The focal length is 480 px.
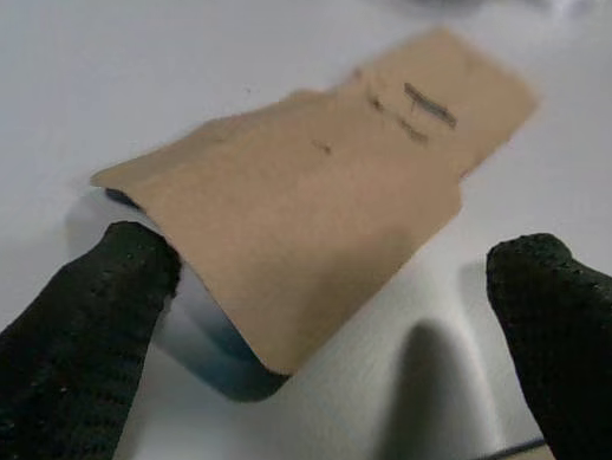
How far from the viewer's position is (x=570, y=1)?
19.9 cm

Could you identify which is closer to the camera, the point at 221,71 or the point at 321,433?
the point at 321,433

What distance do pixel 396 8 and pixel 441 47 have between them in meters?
0.023

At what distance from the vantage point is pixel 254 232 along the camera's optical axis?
0.093 meters

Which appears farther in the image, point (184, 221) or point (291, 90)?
point (291, 90)

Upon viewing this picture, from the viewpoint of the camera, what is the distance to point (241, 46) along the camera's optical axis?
0.456 ft

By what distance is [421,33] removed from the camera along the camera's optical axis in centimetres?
16.4

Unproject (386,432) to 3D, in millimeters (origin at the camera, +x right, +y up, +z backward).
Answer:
(16, -40, -96)

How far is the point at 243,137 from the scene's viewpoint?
105 millimetres

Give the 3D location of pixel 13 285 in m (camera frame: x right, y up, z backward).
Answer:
(-0.056, -0.011, -0.090)

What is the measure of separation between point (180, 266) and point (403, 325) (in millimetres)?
51

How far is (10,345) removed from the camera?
6.0 centimetres

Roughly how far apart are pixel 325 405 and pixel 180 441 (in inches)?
1.11

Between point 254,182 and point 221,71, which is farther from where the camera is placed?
point 221,71

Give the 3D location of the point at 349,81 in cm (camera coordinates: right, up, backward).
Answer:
(1.3, 4.4, -14.0)

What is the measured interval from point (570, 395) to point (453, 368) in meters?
0.034

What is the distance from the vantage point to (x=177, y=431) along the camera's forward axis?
0.286ft

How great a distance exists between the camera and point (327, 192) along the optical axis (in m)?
0.104

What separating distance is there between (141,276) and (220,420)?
3.2 centimetres

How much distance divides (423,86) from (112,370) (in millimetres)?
119

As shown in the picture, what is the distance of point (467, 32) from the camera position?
175 millimetres
